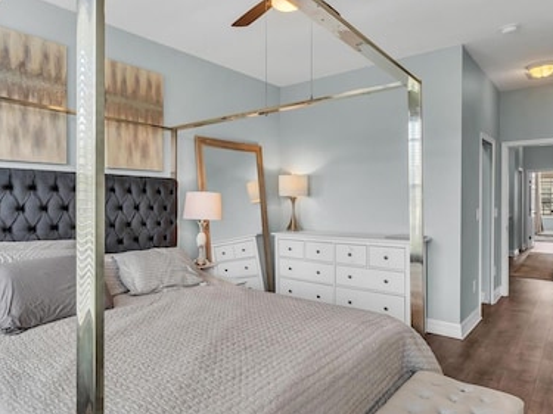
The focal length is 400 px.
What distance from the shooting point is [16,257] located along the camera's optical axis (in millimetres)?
1977

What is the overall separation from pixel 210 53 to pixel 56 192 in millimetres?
1996

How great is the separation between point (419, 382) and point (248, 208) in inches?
99.0

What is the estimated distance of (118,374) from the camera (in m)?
1.26

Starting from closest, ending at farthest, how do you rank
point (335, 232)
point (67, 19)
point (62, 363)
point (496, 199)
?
point (62, 363) → point (67, 19) → point (335, 232) → point (496, 199)

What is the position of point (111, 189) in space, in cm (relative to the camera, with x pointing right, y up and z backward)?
(-122, 13, -278)

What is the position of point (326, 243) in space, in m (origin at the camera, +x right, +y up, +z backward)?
(0.47, -0.37, -4.11)

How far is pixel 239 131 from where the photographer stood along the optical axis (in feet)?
13.8

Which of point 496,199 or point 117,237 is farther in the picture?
point 496,199

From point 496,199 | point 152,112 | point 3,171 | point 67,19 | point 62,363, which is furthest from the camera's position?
point 496,199

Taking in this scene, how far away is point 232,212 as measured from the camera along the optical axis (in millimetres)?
3823

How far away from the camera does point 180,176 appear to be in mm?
3466

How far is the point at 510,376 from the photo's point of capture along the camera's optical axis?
10.2ft

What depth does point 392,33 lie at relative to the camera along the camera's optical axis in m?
3.58

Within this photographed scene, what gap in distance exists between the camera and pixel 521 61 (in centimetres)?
444

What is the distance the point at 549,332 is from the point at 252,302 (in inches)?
132

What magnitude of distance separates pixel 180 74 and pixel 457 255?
3027 mm

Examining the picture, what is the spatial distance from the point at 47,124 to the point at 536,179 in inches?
527

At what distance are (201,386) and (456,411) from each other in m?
1.01

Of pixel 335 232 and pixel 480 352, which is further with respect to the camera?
pixel 335 232

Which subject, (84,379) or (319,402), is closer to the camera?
(84,379)

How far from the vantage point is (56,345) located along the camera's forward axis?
1462 millimetres

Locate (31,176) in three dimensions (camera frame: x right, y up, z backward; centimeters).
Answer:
(-155, 20, -234)
